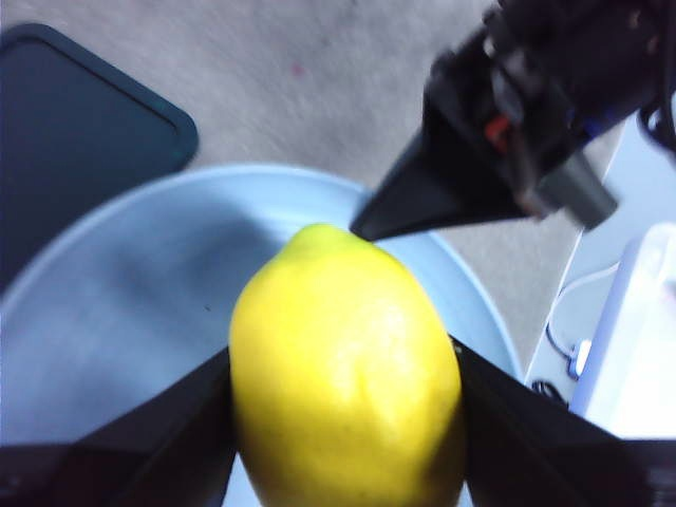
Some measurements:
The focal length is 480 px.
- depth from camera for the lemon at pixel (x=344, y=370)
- 8.9 centimeters.
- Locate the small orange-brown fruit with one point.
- I can't find the small orange-brown fruit in this picture.
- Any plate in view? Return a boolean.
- True
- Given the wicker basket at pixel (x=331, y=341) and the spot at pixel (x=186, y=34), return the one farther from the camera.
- I don't see any wicker basket in this image.
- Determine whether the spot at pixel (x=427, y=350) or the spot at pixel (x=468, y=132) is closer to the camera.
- The spot at pixel (x=427, y=350).
